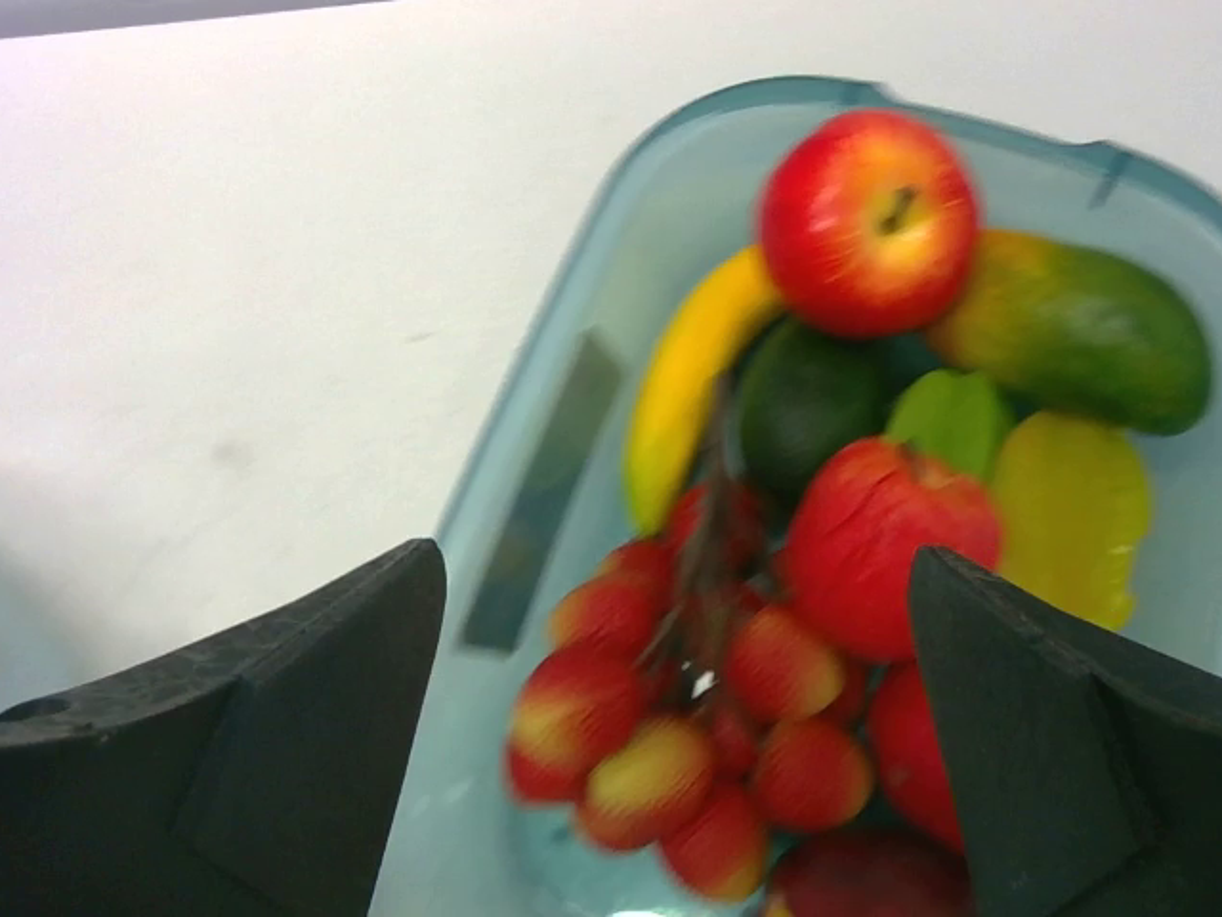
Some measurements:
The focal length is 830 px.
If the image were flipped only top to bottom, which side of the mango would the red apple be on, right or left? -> left
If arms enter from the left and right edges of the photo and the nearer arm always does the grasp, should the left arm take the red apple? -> no
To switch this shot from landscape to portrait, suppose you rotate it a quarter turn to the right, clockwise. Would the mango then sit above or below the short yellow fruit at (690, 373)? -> below
